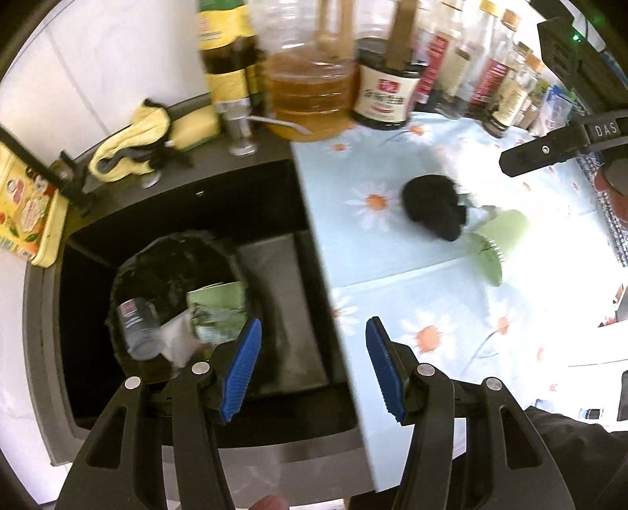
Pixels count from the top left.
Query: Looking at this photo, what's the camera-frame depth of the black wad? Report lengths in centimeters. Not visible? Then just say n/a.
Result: 21.6cm.
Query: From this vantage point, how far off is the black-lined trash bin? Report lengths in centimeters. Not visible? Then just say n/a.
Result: 33.9cm.
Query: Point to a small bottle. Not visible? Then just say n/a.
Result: <137, 326>
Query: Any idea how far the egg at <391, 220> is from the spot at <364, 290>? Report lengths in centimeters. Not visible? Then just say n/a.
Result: n/a
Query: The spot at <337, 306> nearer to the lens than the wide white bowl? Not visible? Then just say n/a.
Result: n/a
